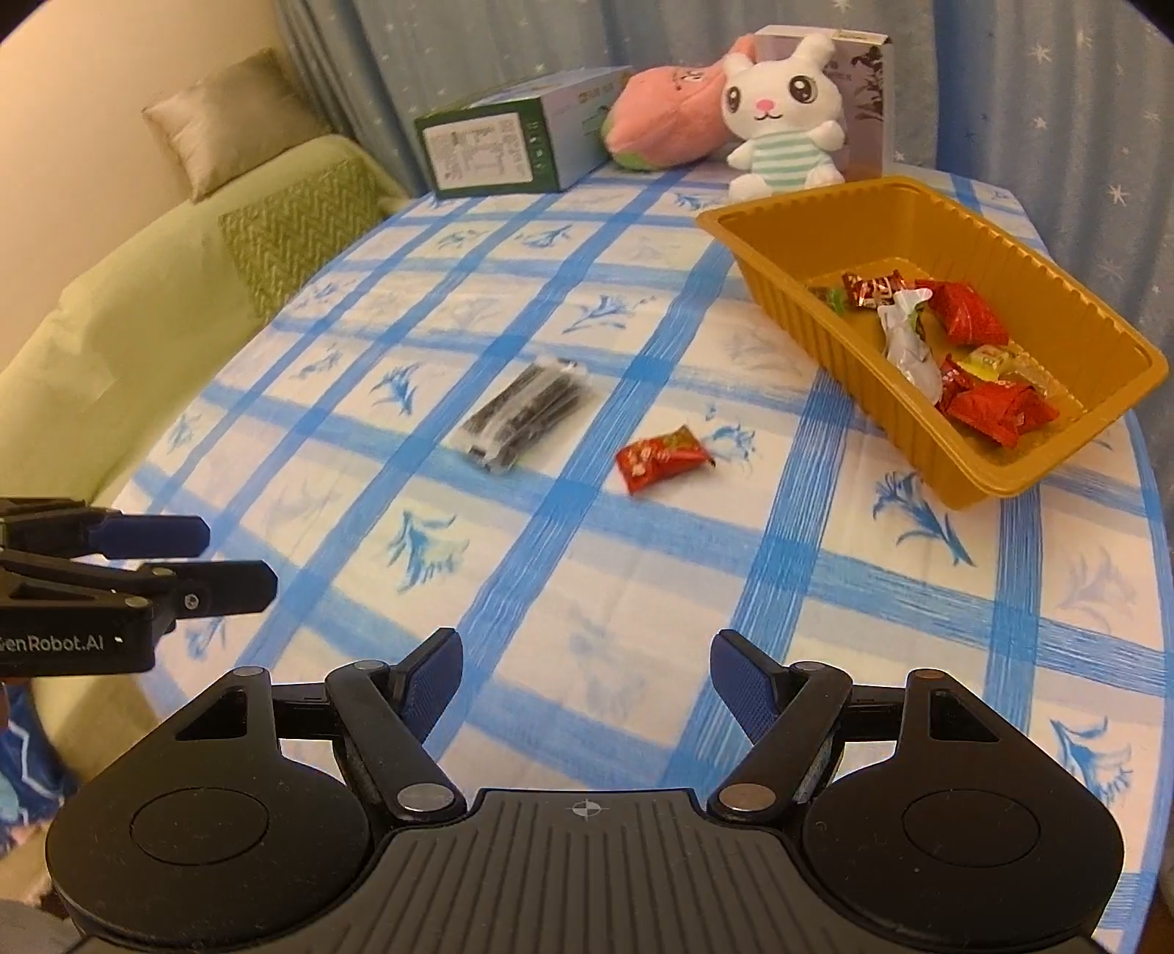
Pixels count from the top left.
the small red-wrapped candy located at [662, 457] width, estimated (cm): 2.3
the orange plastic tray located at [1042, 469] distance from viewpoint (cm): 17.0
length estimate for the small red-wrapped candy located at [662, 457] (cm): 4.5
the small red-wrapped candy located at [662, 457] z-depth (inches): 10.9
